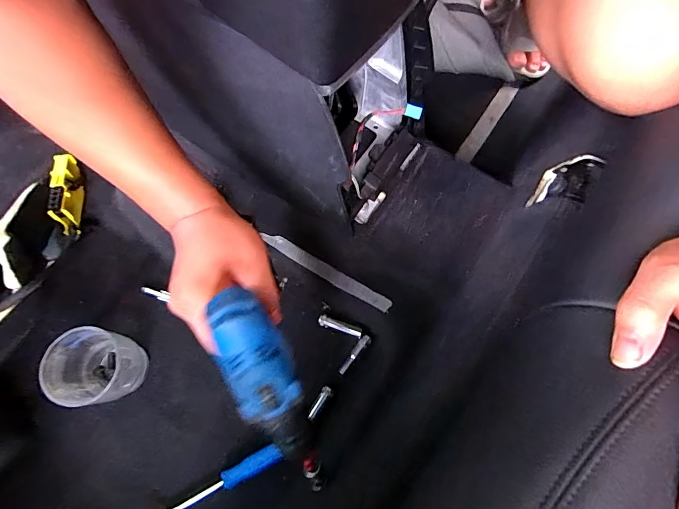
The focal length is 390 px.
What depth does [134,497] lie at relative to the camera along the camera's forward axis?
49.9 cm

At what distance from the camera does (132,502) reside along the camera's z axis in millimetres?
497

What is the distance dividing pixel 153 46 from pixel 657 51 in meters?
0.441

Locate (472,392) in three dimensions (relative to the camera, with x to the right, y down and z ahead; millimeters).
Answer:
(99, 103, 292)

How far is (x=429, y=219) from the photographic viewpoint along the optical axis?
491 millimetres

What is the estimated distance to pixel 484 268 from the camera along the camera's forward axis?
451 mm

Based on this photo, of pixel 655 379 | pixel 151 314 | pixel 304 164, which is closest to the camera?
pixel 655 379

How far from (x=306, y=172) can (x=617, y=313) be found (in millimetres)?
302

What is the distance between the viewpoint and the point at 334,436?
49.7 centimetres

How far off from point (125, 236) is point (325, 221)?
12.40 inches

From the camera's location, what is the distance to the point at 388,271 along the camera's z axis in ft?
1.594

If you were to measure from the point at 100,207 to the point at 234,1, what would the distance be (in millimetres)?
423

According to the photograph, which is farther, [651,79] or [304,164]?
[304,164]

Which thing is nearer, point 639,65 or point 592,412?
point 592,412

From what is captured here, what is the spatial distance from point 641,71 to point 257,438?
0.569 meters

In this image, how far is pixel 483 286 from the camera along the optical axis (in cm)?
42.6

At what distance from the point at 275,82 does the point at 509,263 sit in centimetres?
29.6

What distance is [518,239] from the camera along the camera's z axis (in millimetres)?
440

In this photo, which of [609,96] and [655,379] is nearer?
[655,379]

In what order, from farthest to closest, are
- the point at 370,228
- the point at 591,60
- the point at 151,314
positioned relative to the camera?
the point at 151,314, the point at 370,228, the point at 591,60

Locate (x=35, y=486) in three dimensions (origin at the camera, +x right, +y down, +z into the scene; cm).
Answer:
(-36.9, 28.2, 47.4)

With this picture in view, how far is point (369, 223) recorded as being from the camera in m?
0.491

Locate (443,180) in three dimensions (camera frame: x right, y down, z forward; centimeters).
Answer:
(13.6, -9.7, 51.0)
